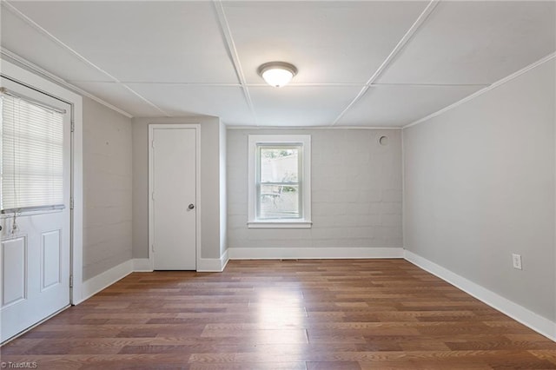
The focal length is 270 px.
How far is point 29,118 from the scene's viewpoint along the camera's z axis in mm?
2312

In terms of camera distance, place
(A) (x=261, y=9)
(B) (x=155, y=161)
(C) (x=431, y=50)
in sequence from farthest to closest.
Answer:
(B) (x=155, y=161) → (C) (x=431, y=50) → (A) (x=261, y=9)

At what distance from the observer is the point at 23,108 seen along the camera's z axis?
2.26m

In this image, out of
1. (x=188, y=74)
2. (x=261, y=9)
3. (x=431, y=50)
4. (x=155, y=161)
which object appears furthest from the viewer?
(x=155, y=161)

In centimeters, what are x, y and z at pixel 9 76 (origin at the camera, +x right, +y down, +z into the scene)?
(-210, -85, 212)

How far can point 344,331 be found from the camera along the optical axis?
229cm

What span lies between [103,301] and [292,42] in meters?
3.17

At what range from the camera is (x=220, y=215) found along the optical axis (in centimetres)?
403

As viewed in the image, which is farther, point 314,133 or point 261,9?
point 314,133

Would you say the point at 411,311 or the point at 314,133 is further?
the point at 314,133

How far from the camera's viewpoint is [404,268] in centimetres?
406

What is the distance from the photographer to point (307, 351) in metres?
2.02

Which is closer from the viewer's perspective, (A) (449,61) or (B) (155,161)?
(A) (449,61)

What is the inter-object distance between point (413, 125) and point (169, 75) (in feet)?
11.9

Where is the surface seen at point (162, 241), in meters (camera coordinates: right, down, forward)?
(-1.71, 0.84, 4.00)

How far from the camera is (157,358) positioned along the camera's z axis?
196 cm

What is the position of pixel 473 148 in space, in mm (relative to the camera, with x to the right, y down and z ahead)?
(2181, -403, 3039)

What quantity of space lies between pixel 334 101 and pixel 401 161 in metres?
2.15

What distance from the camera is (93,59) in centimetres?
217

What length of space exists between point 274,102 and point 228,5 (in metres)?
1.73

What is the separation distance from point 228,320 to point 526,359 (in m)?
2.27

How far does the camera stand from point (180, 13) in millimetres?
1604

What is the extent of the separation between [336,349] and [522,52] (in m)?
2.65
